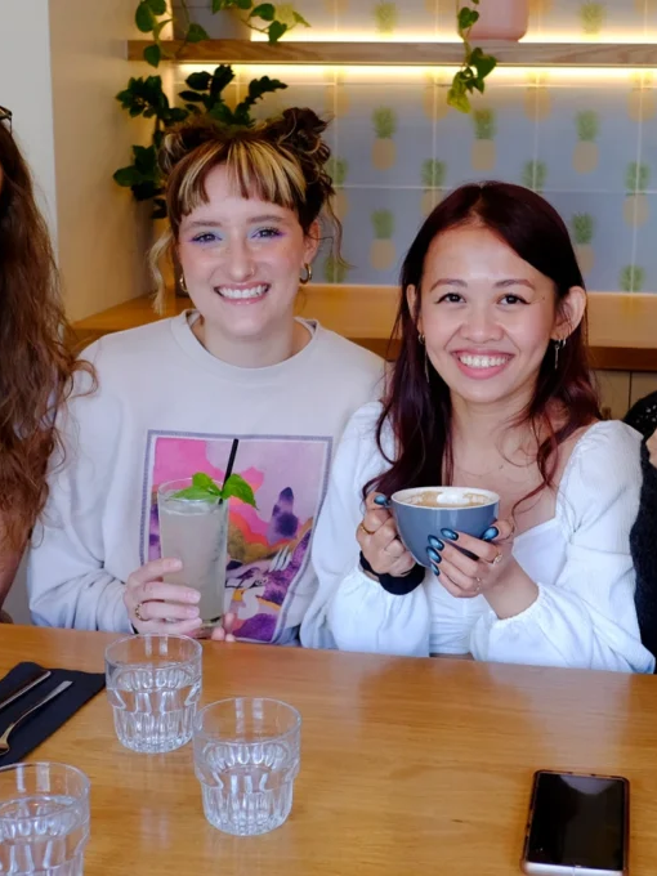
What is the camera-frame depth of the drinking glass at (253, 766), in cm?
105.2
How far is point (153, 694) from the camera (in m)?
1.21
